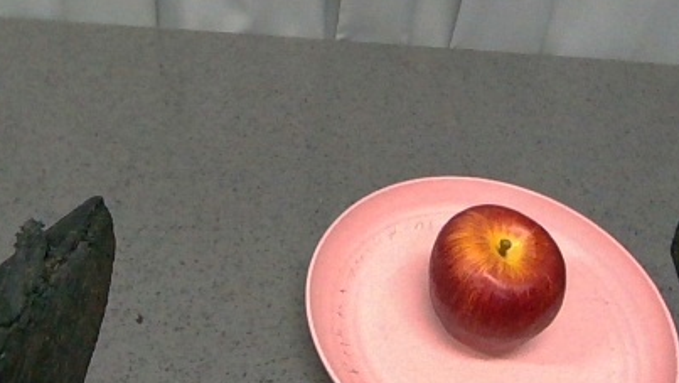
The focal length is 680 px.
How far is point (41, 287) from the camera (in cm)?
7.7
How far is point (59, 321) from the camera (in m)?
0.08
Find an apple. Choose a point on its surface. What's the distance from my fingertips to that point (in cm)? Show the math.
Where the fingertips would meet: at (393, 222), depth ≈ 10.2 cm
Apple: at (497, 267), depth ≈ 37.8 cm
Forward = object depth − fingertip depth = 37.8 − 10.2 = 27.6 cm
Right of the fingertips ≈ 8.7 cm
Down from the fingertips ≈ 7.6 cm
Straight-line distance = √(forward² + right² + down²) = √(27.6² + 8.7² + 7.6²) = 29.9 cm
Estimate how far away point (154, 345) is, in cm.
40.4
